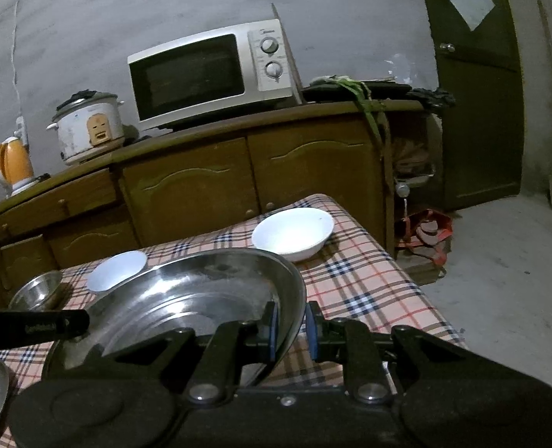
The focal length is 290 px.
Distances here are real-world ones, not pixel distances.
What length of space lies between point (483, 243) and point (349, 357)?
4.782 ft

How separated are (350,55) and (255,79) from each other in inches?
24.25

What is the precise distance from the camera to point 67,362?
14.0 centimetres

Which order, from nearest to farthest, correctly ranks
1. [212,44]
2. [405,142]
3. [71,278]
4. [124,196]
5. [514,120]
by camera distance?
[71,278], [212,44], [124,196], [405,142], [514,120]

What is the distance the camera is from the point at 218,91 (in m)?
0.742

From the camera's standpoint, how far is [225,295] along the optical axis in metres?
0.203

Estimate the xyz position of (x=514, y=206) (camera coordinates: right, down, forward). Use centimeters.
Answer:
(152.5, -13.6, 138.1)

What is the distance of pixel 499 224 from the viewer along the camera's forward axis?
4.113 feet

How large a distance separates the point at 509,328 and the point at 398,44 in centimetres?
127.0

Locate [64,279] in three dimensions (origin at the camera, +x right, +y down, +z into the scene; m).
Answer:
(-0.552, 0.135, 0.589)

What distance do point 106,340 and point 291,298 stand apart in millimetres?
143

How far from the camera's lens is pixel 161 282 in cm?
22.4

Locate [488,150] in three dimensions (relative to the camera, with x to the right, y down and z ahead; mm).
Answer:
(1283, -473, 1360)

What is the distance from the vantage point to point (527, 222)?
1202 millimetres

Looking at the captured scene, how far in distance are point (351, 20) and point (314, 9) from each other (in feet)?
0.560

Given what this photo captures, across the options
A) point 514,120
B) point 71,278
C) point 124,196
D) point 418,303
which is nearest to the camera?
point 418,303

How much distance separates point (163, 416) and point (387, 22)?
1.483 meters

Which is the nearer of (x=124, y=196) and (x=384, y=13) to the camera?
(x=124, y=196)

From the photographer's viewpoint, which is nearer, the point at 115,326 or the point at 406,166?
the point at 115,326

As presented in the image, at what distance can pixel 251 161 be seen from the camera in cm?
75.4

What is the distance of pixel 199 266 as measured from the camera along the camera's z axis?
0.747ft

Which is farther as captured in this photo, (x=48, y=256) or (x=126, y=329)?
(x=48, y=256)

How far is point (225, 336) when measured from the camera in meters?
0.083
